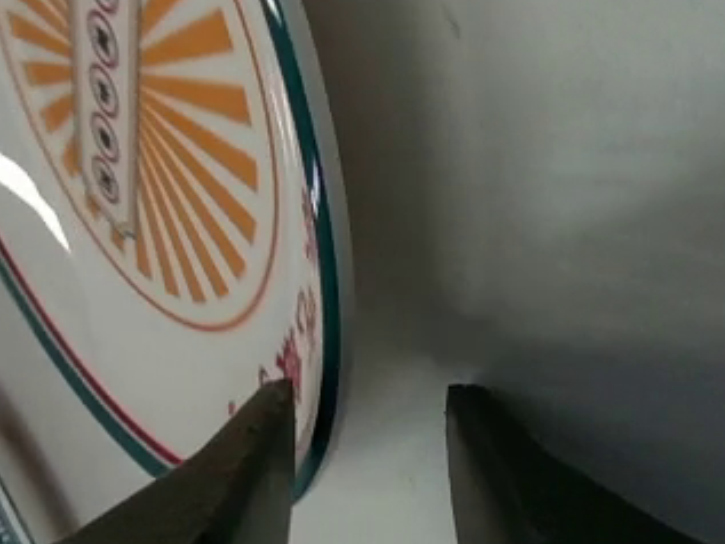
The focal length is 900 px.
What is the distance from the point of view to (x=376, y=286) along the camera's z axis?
0.506ft

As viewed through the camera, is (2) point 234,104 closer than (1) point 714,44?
No

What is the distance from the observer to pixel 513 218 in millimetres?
122

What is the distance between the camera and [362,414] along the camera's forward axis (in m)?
0.175

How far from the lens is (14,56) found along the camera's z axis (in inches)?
9.38

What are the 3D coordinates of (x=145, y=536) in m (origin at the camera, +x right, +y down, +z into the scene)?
(-0.020, 0.025, 0.085)

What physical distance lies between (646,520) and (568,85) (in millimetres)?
50

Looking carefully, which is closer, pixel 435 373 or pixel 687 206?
pixel 687 206

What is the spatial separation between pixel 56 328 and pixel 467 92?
0.589 feet

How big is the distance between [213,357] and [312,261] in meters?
0.088

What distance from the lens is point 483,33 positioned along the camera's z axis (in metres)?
0.114

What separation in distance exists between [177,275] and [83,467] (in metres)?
0.202

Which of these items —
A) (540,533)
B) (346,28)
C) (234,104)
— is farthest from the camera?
(234,104)

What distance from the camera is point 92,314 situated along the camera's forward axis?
252 mm

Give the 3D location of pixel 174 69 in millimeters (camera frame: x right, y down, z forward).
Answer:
(-36, -39, 173)

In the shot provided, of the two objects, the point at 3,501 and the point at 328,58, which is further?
the point at 3,501

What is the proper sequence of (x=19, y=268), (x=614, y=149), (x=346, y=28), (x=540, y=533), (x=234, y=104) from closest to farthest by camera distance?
(x=540, y=533)
(x=614, y=149)
(x=346, y=28)
(x=234, y=104)
(x=19, y=268)

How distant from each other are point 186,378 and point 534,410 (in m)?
0.113

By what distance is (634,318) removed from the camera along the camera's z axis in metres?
0.112

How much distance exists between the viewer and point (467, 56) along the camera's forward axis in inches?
4.62

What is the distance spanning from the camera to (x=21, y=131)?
0.834ft

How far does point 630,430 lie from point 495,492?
0.027 meters

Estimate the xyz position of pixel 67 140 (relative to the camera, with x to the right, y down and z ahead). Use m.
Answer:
(-0.076, -0.034, 0.234)
